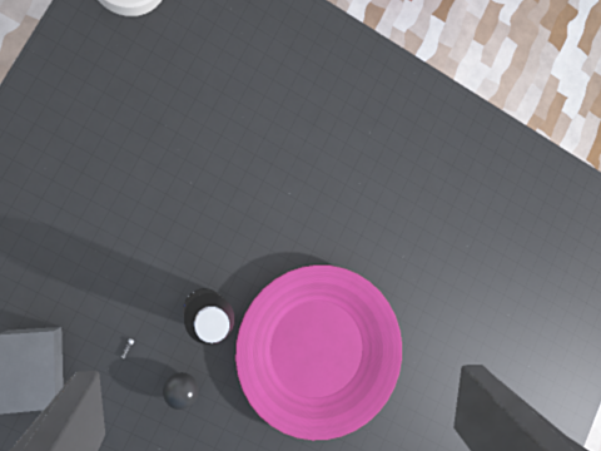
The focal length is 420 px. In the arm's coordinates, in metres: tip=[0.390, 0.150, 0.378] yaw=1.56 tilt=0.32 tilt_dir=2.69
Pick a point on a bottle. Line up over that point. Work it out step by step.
Bottle: pixel (207, 316)
Where the gripper would land: (206, 297)
Gap right in the image ≈ -0.002 m
Gap up in the image ≈ -0.014 m
Image right, in the arm's axes = (cos(yaw), sin(yaw)) = (cos(1.56), sin(1.56)) = (0.011, 1.000)
Image up, in the arm's axes = (-sin(yaw), cos(yaw)) = (-1.000, 0.011)
Move = gap right × image right + gap up × image up = -0.002 × (0.011, 1.000) + (-0.014) × (-1.000, 0.011) = (0.014, -0.002) m
Goal = tip + move = (0.390, 0.150) + (0.014, -0.002) = (0.404, 0.148) m
Length of the move = √(0.014² + (-0.002)²) = 0.014 m
Already lined up (within 0.02 m)? 0.014 < 0.02, so yes
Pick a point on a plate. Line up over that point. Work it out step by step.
Plate: pixel (318, 352)
Where the gripper would land: (206, 297)
Gap right in the image ≈ 0.141 m
Gap up in the image ≈ -0.079 m
Image right, in the arm's axes = (cos(yaw), sin(yaw)) = (cos(1.56), sin(1.56)) = (0.011, 1.000)
Image up, in the arm's axes = (-sin(yaw), cos(yaw)) = (-1.000, 0.011)
Move = gap right × image right + gap up × image up = 0.141 × (0.011, 1.000) + (-0.079) × (-1.000, 0.011) = (0.081, 0.140) m
Goal = tip + move = (0.390, 0.150) + (0.081, 0.140) = (0.471, 0.290) m
Length of the move = √(0.081² + 0.140²) = 0.162 m
Already lined up (within 0.02 m)? 0.162 ≥ 0.02, so no
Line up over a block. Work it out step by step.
Block: pixel (28, 368)
Where the gripper would land: (206, 297)
Gap right in the image ≈ -0.183 m
Gap up in the image ≈ -0.074 m
Image right, in the arm's axes = (cos(yaw), sin(yaw)) = (cos(1.56), sin(1.56)) = (0.011, 1.000)
Image up, in the arm's axes = (-sin(yaw), cos(yaw)) = (-1.000, 0.011)
Move = gap right × image right + gap up × image up = -0.183 × (0.011, 1.000) + (-0.074) × (-1.000, 0.011) = (0.072, -0.184) m
Goal = tip + move = (0.390, 0.150) + (0.072, -0.184) = (0.462, -0.034) m
Length of the move = √(0.072² + (-0.184)²) = 0.198 m
Already lined up (within 0.02 m)? 0.198 ≥ 0.02, so no
